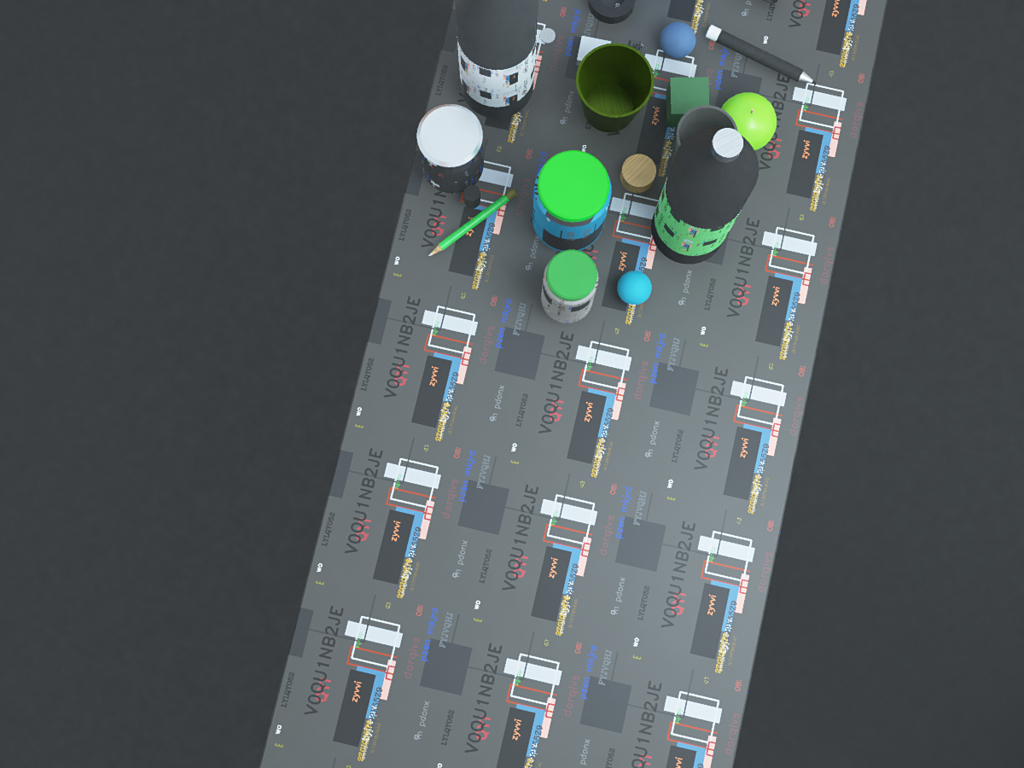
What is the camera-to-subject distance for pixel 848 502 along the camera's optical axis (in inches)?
100.79

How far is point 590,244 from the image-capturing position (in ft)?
5.708

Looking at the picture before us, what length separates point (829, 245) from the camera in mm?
1750

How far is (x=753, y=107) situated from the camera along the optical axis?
1.712 metres

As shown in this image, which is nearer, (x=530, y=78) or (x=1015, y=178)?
(x=530, y=78)

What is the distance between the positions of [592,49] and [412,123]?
0.941m

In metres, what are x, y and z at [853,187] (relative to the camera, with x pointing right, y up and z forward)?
(0.614, 0.353, 2.654)

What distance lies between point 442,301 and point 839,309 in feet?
3.616

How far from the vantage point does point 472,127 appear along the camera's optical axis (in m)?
1.656

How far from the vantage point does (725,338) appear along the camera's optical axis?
1731 millimetres

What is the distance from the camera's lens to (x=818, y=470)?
2.569 metres

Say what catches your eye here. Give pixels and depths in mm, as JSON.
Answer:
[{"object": "bottle", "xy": [704, 194], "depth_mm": 1503}, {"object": "ball", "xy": [634, 288], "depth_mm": 1700}]

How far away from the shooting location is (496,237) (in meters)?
1.749

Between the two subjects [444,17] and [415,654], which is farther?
[444,17]

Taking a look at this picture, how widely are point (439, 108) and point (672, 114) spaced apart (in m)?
0.279

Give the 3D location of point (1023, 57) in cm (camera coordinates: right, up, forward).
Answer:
(93.4, 59.6, 269.7)

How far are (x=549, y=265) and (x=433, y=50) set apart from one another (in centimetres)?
118.9

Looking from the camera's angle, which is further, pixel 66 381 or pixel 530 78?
pixel 66 381
